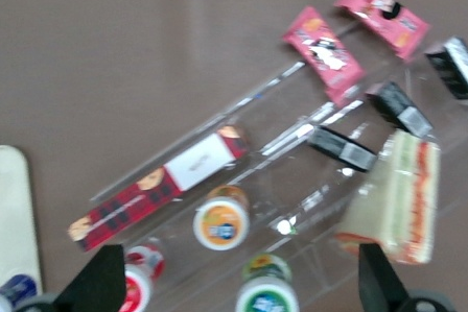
In which lateral direction, left or right, does the yogurt cups @ (224, 225) sit relative to the gripper? Reply in plain English. -> Looks like left.
If the end effector travels 0.2 m straight along where it's pointed, does it stop short of the yogurt cups @ (224, 225)? (yes/no) -> Yes.
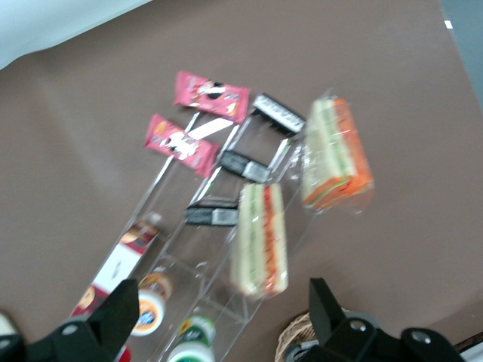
In which lateral direction, left or right, does the sandwich sit relative to the gripper? Reply in plain English. -> Looks like right.
If the end effector travels 0.6 m straight along where it's pointed, does it stop short of the red cookie box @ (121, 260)? (yes/no) -> No.
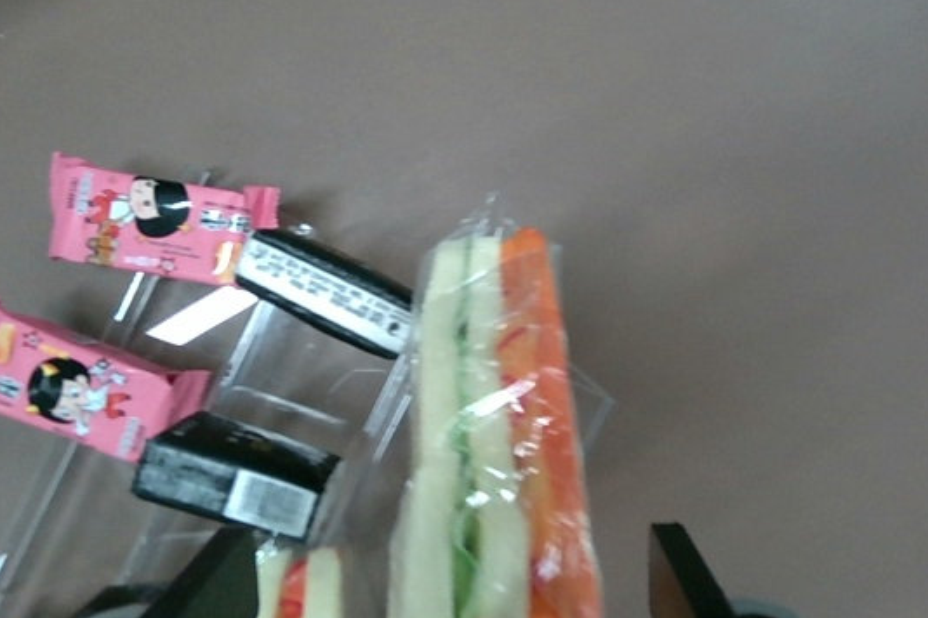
In which lateral direction, left or right, does the wrapped sandwich @ (503, 473) sit relative to the gripper? Reply in plain English. -> Looks like right.
If the end effector travels 0.03 m straight along where it's pointed, does it stop short of the wrapped sandwich @ (503, 473)? (yes/no) -> Yes.
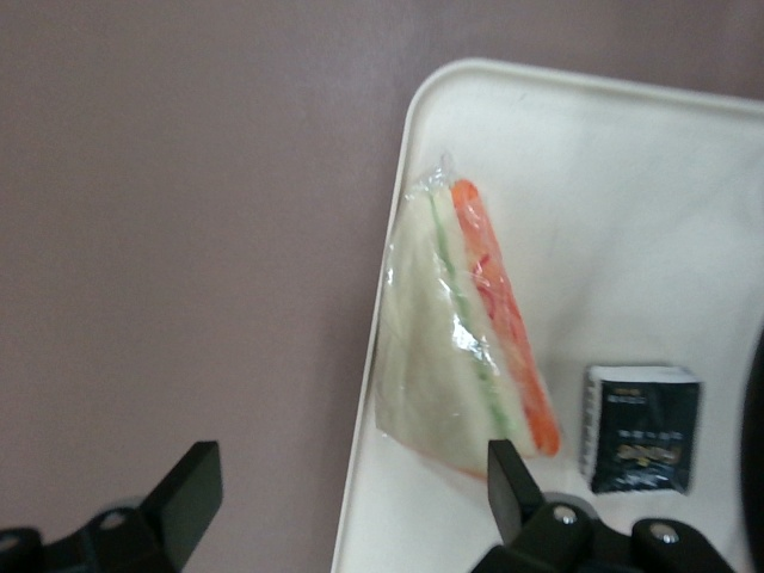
In which lateral direction, left or right, does the cream tray @ (621, 179) sit relative to the gripper? Reply in plain English. -> Looks like right.
If the end effector travels 0.2 m straight along where it's pointed, does it stop short of the cream tray @ (621, 179)? (yes/no) -> No.
